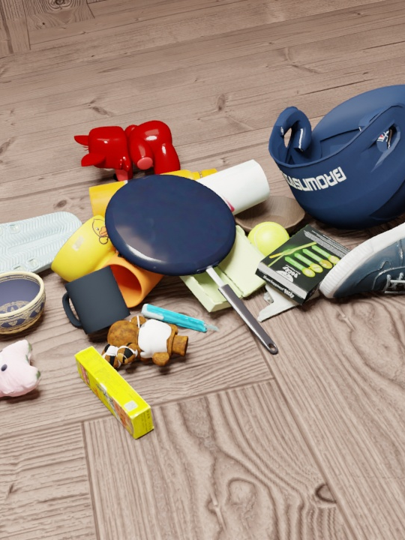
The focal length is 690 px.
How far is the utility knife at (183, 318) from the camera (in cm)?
98.6
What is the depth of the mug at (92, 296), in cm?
99.5
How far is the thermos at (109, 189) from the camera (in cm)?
125.0
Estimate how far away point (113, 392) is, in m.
0.858
